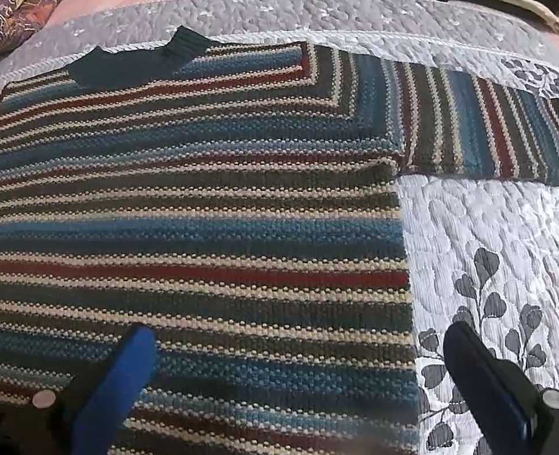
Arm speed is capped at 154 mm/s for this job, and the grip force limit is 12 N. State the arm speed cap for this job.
154 mm/s
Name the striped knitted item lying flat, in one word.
Sweater
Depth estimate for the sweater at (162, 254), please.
Close to 24.6 cm.
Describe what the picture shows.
A striped knitted garment is spread out on a pale quilted cover with a leaf print, with two dark gripper fingers at the bottom of the view.
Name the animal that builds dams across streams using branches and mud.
The beaver
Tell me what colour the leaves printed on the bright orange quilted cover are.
The cover is whitish-grey, not orange; its leaves are dark grey.
